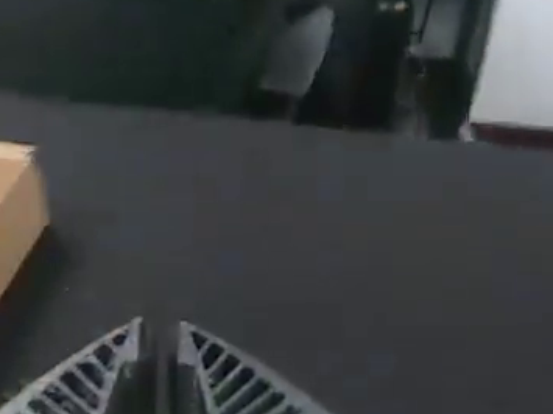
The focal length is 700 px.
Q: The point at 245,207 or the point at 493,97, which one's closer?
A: The point at 245,207
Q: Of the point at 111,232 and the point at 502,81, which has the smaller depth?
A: The point at 111,232
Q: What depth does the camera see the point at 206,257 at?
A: 35.8 centimetres
